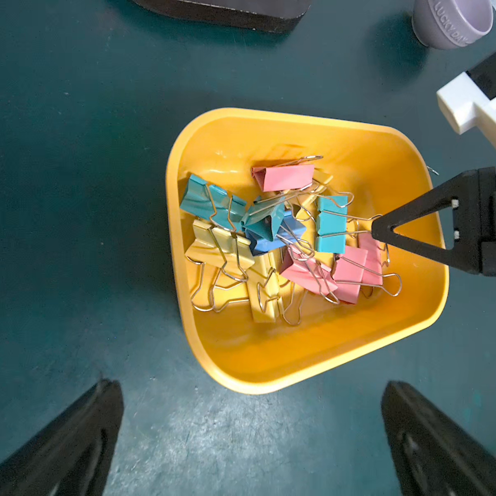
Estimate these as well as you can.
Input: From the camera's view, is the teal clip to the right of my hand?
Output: yes
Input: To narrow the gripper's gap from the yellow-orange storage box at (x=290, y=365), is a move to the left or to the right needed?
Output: right
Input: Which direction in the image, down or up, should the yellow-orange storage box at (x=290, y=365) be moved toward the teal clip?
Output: up
